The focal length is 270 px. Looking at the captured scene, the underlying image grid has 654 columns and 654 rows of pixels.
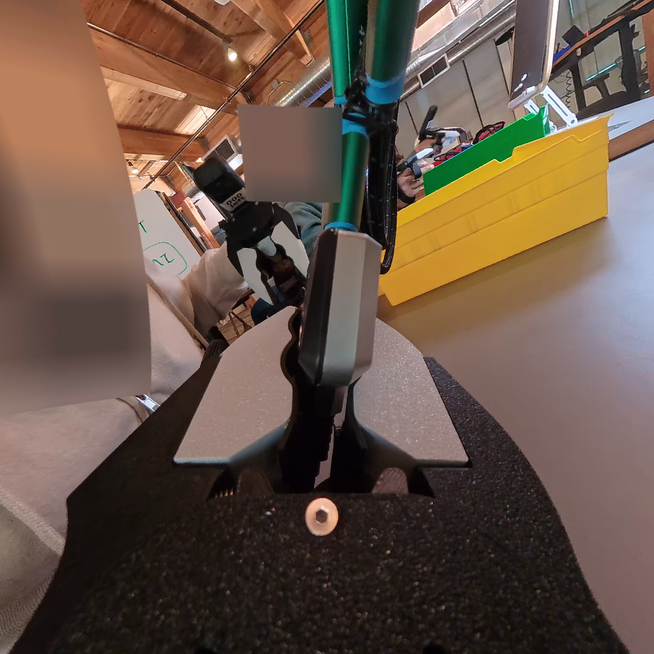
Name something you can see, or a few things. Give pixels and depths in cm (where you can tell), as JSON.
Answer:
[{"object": "green bin", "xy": [484, 155]}, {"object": "grey HDMI switch", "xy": [339, 300], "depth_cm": 6.7}, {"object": "yellow bin", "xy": [495, 219], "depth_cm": 33.0}, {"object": "green HDMI plug", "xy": [348, 177]}, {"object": "bundled black braided cable", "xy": [384, 198]}]

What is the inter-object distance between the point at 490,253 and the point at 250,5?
4.101 metres

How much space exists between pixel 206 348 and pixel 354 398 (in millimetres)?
379

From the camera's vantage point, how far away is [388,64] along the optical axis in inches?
2.60

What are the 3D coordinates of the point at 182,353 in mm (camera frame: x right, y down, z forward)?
(-176, 32, 332)

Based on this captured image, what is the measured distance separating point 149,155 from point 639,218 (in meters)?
5.380

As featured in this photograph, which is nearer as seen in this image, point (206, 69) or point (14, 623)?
point (14, 623)

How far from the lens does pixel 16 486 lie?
0.173 meters

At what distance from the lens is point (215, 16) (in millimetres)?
3097

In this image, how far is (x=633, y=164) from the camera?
418mm

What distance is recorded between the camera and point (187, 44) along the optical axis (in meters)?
3.235

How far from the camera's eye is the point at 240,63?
3.943 meters

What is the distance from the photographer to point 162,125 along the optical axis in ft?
13.736

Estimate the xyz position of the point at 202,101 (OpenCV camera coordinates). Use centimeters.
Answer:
(-166.1, -300.7, 366.1)

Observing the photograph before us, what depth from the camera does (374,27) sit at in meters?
0.062

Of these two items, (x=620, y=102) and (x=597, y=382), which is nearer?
(x=597, y=382)

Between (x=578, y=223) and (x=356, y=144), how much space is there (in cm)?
38.8

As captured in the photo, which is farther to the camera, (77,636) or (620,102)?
(620,102)
